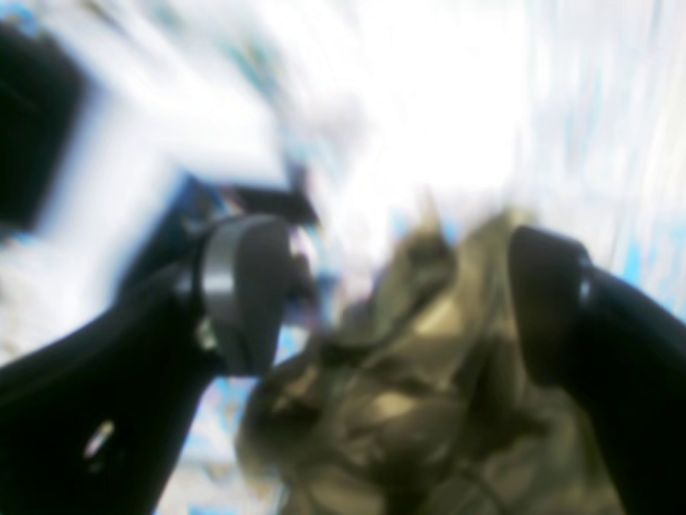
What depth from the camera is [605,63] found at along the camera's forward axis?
22.0 centimetres

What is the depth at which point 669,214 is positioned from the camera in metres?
0.23

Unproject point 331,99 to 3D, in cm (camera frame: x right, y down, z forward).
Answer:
(-0.6, -8.9, 22.5)

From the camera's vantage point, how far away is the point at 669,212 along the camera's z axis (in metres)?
0.23

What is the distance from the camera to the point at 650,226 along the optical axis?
0.745ft

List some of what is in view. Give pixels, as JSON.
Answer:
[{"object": "T-shirt", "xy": [396, 373]}]

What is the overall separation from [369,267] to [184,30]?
16.3 centimetres

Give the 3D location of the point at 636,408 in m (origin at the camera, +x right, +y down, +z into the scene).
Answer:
(0.048, 0.025, 0.058)

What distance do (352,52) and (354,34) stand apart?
0.01 m

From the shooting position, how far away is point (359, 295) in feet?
0.66

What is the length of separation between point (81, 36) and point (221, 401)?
207 millimetres

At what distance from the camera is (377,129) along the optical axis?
0.23 m

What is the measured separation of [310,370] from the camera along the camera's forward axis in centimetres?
19.7

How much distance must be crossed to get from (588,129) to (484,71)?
74 mm

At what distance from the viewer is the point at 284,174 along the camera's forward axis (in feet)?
0.75
